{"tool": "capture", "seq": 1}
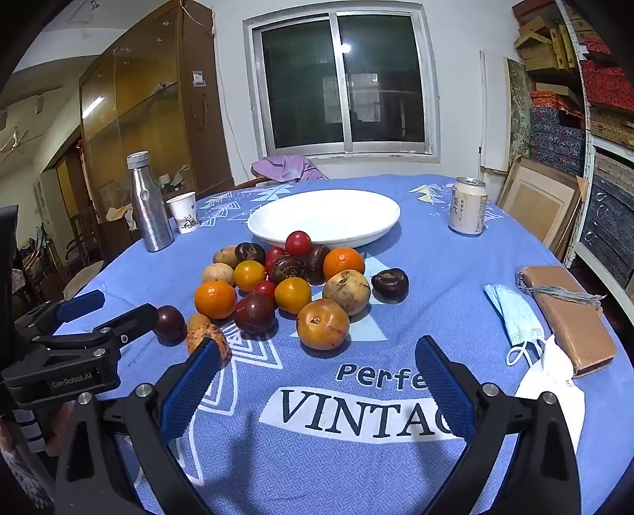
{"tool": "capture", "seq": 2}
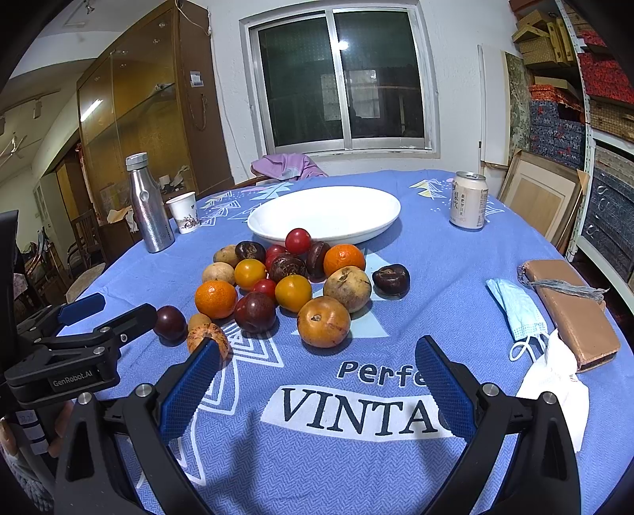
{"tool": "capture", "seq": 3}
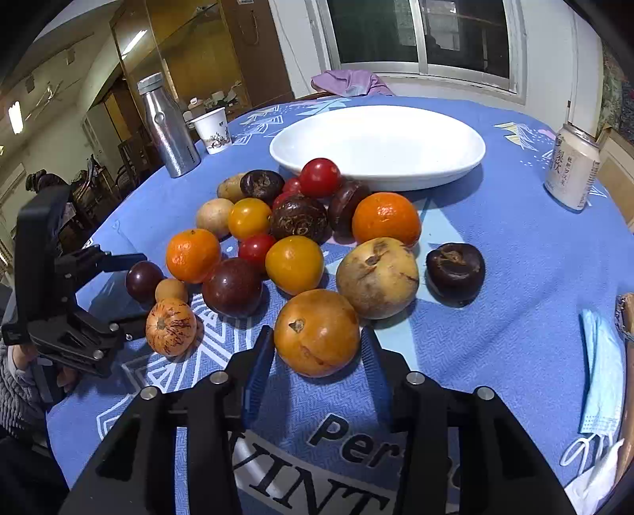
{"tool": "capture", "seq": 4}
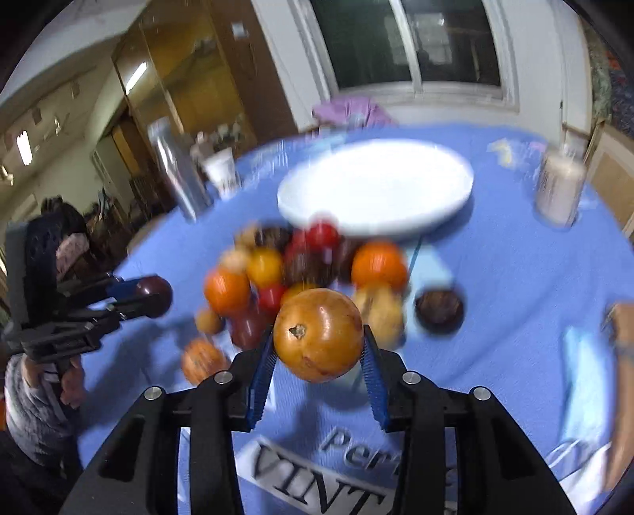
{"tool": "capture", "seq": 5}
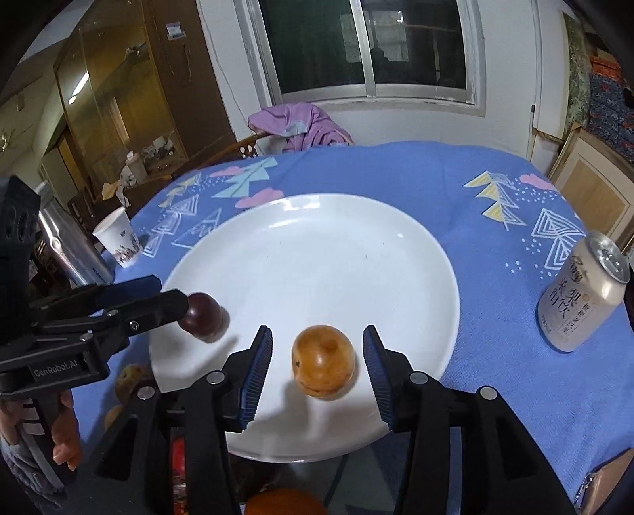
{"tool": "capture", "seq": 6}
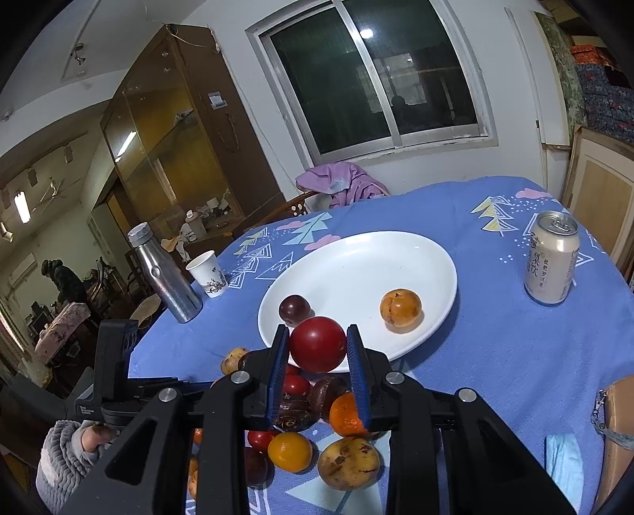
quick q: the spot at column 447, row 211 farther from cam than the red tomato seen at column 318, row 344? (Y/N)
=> Y
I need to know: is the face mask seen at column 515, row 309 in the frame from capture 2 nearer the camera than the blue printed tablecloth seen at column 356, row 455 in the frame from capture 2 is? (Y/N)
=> N
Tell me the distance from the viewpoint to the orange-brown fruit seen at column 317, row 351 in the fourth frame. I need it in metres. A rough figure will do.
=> I'd say 0.10 meters.
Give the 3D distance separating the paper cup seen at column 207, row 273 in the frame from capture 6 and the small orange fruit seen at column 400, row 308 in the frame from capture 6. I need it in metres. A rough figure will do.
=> I get 0.39 meters.
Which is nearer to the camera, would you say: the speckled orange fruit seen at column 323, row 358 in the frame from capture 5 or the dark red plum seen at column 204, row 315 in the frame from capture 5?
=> I'd say the speckled orange fruit.
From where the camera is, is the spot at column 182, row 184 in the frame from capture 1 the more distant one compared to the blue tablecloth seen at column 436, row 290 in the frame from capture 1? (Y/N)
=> Y
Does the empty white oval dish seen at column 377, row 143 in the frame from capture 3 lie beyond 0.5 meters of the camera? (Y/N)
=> N
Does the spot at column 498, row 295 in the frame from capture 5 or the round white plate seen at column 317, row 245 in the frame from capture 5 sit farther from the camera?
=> The round white plate seen at column 317, row 245 in the frame from capture 5 is further.
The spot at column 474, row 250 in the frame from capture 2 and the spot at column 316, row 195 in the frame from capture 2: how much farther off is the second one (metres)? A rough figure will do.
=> by 0.21 meters
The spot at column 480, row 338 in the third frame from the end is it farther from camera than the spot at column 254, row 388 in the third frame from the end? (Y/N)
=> Y
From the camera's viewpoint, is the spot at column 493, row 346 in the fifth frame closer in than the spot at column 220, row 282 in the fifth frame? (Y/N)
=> Y
